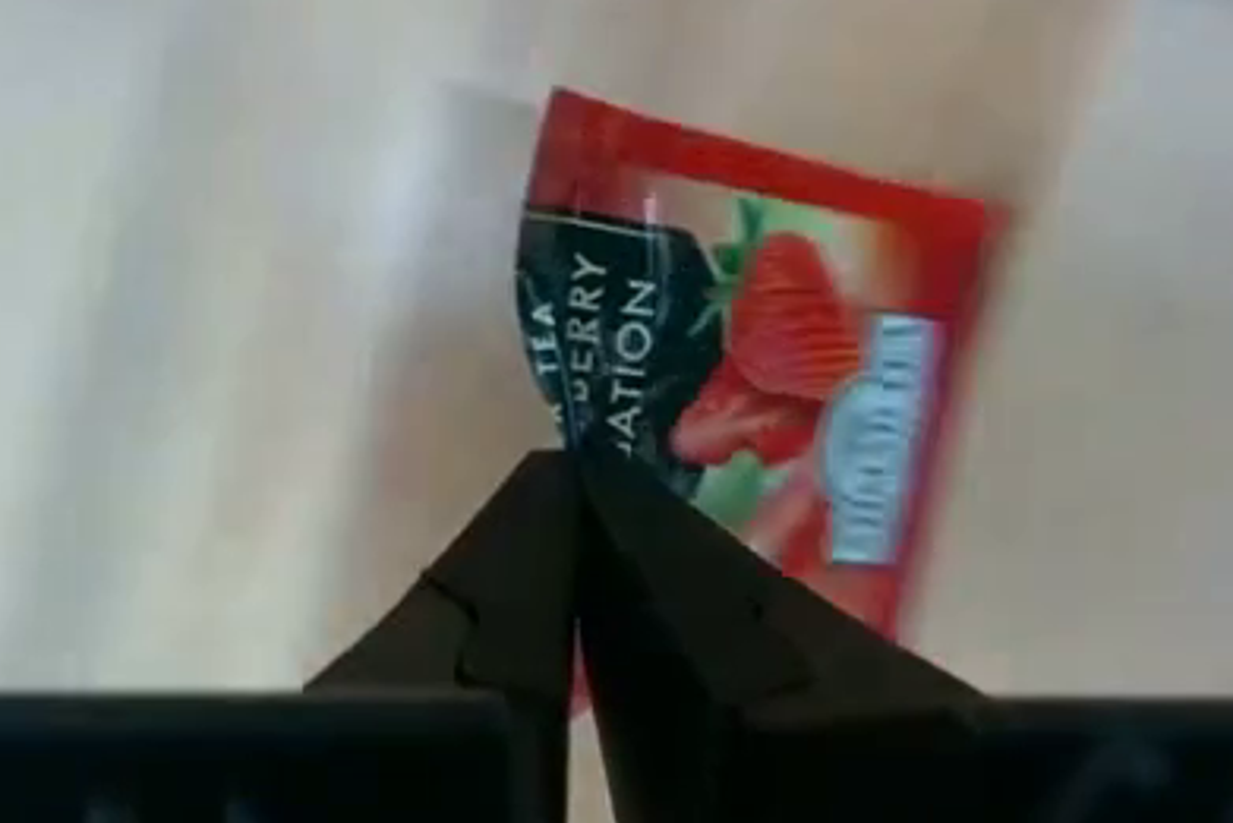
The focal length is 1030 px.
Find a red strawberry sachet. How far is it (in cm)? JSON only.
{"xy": [748, 282], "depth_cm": 13.0}
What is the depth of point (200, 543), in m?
0.17
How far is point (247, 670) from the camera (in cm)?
16.6
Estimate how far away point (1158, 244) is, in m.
0.13
